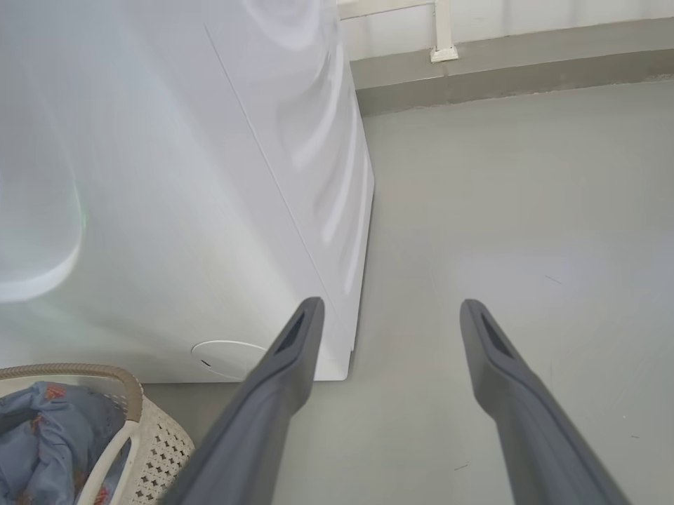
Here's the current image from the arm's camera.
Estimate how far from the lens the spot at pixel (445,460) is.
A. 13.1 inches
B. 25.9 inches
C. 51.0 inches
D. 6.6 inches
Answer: A.
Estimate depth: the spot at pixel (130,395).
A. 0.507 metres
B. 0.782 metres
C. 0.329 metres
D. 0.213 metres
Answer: C.
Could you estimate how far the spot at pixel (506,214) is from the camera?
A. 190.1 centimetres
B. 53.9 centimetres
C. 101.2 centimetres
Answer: B.
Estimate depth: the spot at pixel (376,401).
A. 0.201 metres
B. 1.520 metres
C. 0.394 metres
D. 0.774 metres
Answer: C.
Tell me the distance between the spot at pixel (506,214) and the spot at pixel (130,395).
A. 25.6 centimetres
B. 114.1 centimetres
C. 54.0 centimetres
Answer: C.
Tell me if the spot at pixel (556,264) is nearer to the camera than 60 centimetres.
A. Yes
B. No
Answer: A.
